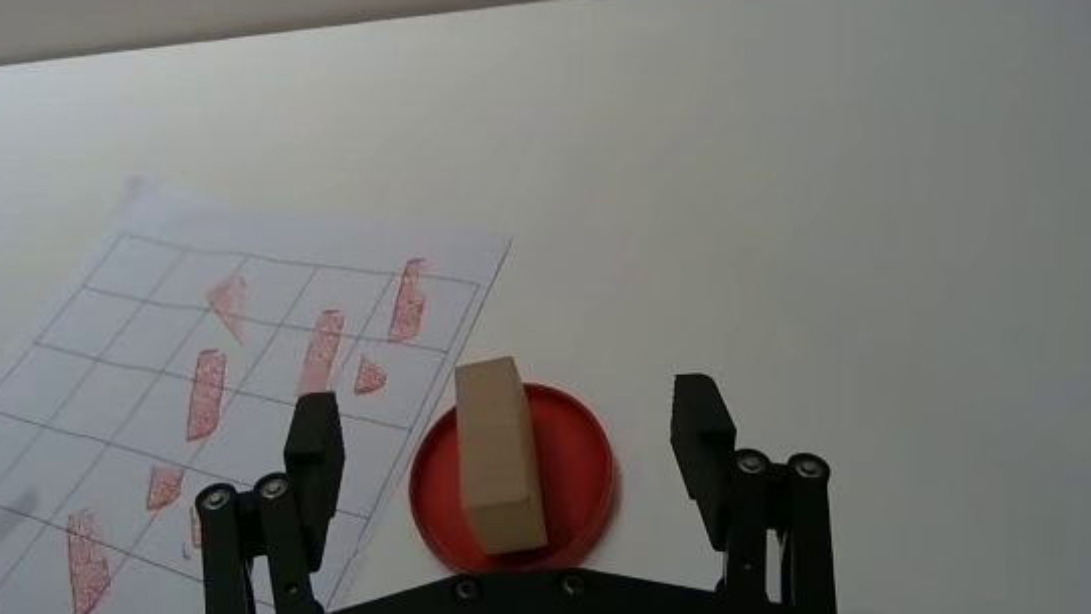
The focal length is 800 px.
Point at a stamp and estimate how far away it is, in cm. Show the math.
Position in the image: (496, 453)
Edges: (483, 361), (508, 553)
Apparent span = √((508 − 483)² + (553 − 361)²) = 194 px
Real span ≈ 5.3 cm
Distance from the camera = focal length × real span ÷ apparent span = 800 × 5.3 ÷ 194 = 21.9 cm
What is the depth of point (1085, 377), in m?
0.228
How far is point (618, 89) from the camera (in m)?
0.365
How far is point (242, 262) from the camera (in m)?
0.350
